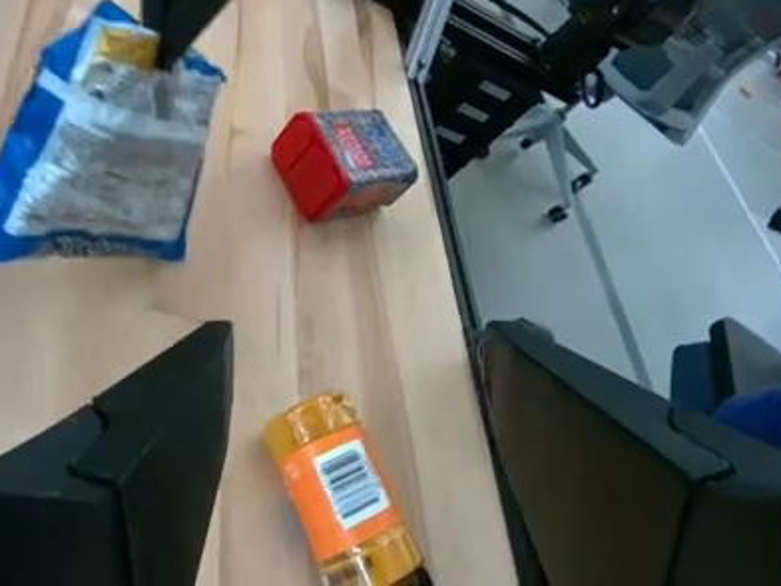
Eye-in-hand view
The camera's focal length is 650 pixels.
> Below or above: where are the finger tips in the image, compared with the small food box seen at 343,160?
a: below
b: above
a
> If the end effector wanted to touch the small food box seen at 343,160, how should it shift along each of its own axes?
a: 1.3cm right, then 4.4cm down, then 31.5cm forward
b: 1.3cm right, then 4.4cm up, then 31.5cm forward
a
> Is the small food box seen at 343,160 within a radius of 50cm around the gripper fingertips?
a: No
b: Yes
b
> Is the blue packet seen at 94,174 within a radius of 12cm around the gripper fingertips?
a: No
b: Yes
a
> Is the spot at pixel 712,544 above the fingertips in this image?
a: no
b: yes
a
